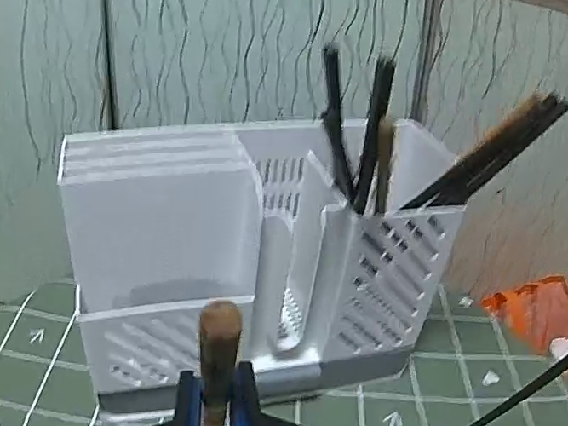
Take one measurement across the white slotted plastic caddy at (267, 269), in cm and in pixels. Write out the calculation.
Real size ~ 18.5 cm
Edge pixels: (253, 125), (281, 397)
Size in pixels = sqrt((281 - 253)**2 + (397 - 125)**2) = 273 px
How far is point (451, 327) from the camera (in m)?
0.45
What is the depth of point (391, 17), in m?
0.64
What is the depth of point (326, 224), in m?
0.29
